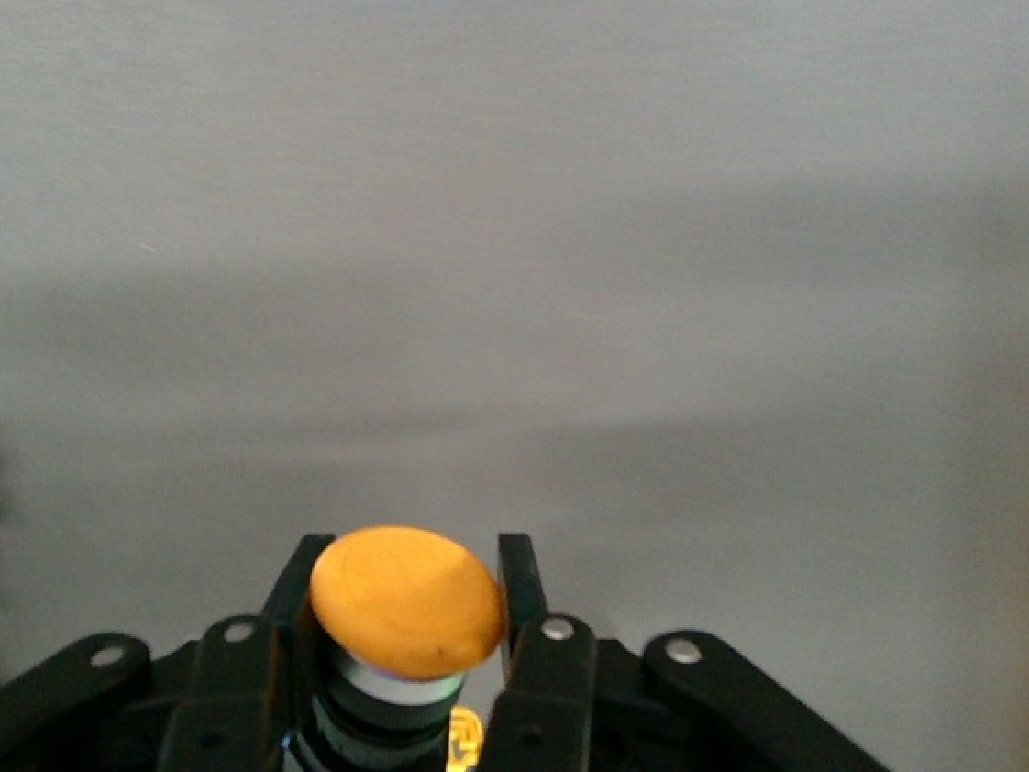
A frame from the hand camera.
Input: Quick check: width of the yellow cap at (402, 596)? [centimetres] Return JSON.
Output: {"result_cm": 3.6}
Input: Let me know the depth of the yellow cap at (402, 596). [centimetres] Return JSON.
Output: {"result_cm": 12.5}
